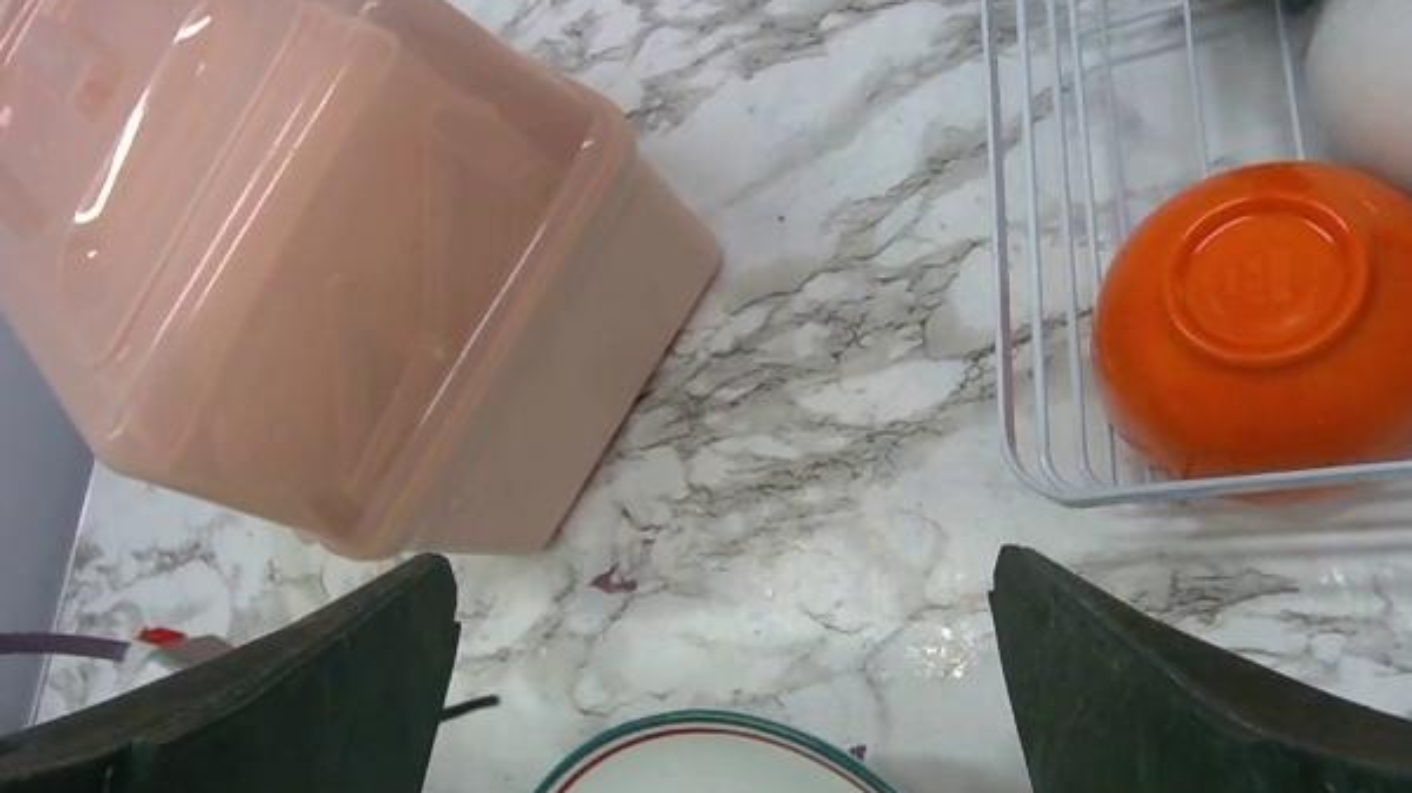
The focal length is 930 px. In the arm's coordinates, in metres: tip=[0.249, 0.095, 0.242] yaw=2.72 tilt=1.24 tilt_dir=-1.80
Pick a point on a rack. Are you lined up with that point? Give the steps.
Rack: at (1154, 90)
Where the gripper would land, going straight down: (1048, 671)
Offset right in the image ≈ 0.069 m
Offset up in the image ≈ 0.228 m
Image right, in the arm's axes = (cos(yaw), sin(yaw)) = (cos(2.72), sin(2.72)) = (-0.912, 0.409)
Image up, in the arm's axes = (-sin(yaw), cos(yaw)) = (-0.409, -0.912)
Move = offset right * image right + offset up * image up = 0.069 * (-0.912, 0.409) + 0.228 * (-0.409, -0.912) = (-0.156, -0.180) m
New position = tip + move = (0.249, 0.095) + (-0.156, -0.180) = (0.093, -0.085) m
Distance to move = sqrt((-0.156)^2 + (-0.180)^2) = 0.238 m
Lined up (within 0.02 m)? 0.238 >= 0.02, so no
